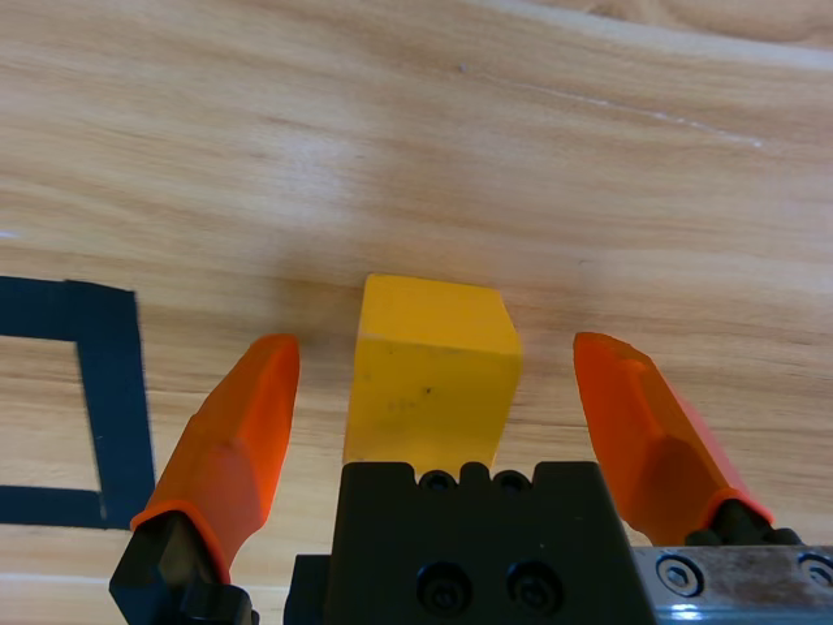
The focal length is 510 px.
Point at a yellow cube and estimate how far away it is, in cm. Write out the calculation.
Location: (437, 345)
Edges: (354, 367), (514, 388)
Size in the image = √((514 − 354)² + (388 − 367)²) = 161 px
Physical size ≈ 3.8 cm
Depth = focal length × physical size / size in the image = 510 × 3.8 / 161 = 12.0 cm
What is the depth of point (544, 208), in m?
0.14
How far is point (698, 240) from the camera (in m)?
0.15
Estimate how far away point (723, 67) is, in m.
0.13
